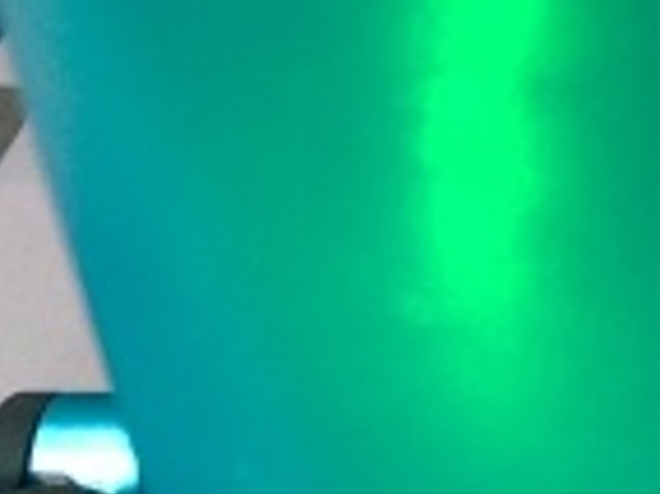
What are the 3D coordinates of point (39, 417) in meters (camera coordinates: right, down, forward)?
(-0.028, 0.017, 0.101)

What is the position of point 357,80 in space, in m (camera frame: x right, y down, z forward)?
(0.001, -0.007, 0.044)

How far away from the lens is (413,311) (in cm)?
4.9

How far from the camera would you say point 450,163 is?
4.4cm

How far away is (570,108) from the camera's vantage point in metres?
0.04

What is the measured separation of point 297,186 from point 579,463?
0.02 meters

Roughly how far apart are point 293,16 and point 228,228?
0.039 ft

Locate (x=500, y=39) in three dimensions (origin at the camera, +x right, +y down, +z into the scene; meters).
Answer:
(0.007, -0.008, 0.041)

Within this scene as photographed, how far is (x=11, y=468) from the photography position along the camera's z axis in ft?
0.31

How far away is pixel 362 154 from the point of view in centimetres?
4.5

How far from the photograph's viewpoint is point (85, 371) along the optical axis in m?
1.14

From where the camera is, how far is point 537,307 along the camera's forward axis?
0.152 ft

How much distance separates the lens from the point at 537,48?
0.04 meters

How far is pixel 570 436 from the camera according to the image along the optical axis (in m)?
0.05
